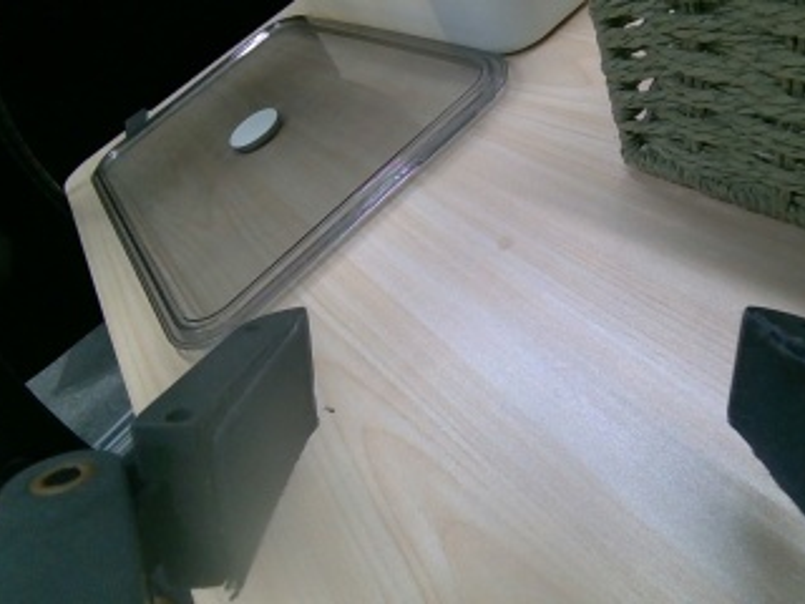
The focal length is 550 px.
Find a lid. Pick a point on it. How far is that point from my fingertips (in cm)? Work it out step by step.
Where the fingertips would meet: pixel (517, 331), depth ≈ 11.2 cm
Lid: pixel (265, 159), depth ≈ 31.6 cm
Ahead = object depth − fingertip depth = 31.6 − 11.2 = 20.4 cm
Right of the fingertips ≈ -13.0 cm
Down from the fingertips ≈ -8.8 cm
Straight-line distance = √(ahead² + right² + down²) = √(20.4² + (-13.0)² + (-8.8)²) = 25.7 cm
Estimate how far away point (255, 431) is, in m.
0.07
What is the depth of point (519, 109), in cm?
24.8
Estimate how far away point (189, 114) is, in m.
0.41
